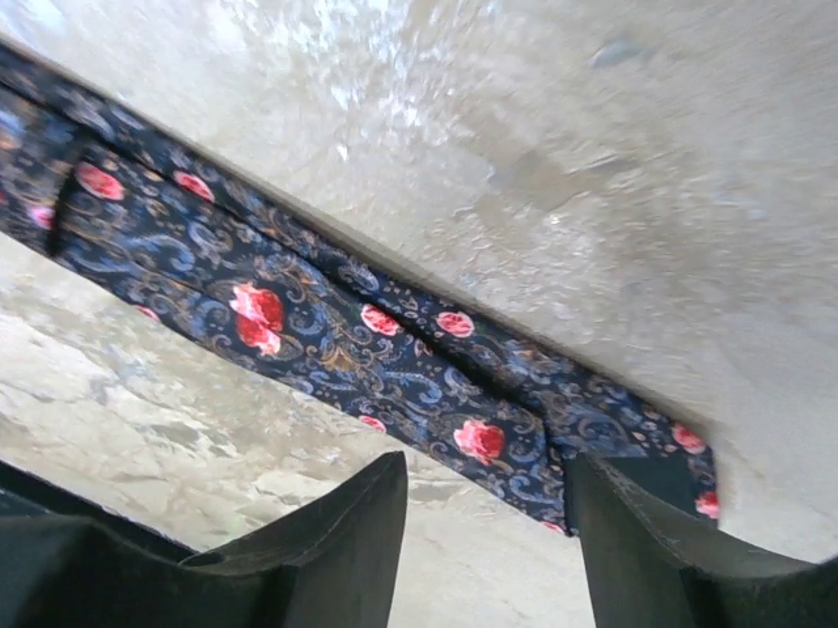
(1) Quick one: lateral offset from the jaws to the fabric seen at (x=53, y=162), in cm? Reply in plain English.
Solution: The side-to-side move that centers the gripper on the fabric seen at (x=53, y=162) is 12.6 centimetres left.
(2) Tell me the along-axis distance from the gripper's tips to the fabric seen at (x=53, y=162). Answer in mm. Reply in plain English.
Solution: The remaining forward travel before the fingers are even with the fabric seen at (x=53, y=162) is 69 millimetres.
